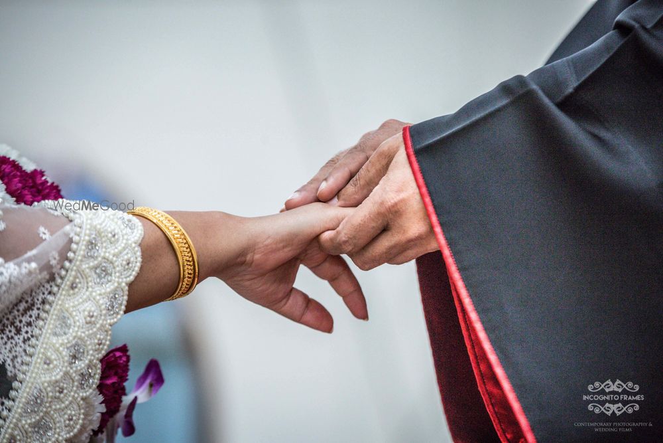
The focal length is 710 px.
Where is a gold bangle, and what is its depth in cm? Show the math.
Location: (177, 246)
Opposite edges: (152, 208), (194, 287)
Size in the image = √((194 - 152)² + (287 - 208)²) = 89 px
Physical size ≈ 6.1 cm
Depth = focal length × physical size / size in the image = 710 × 6.1 / 89 = 48.7 cm
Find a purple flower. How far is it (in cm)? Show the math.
Location: (113, 383)
Opposite edges: (98, 434), (120, 346)
Size in the image = √((120 - 98)² + (434 - 346)²) = 91 px
Physical size ≈ 6.6 cm
Depth = focal length × physical size / size in the image = 710 × 6.6 / 91 = 51.5 cm
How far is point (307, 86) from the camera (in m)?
0.751
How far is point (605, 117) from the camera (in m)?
0.465
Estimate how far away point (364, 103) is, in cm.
76.3
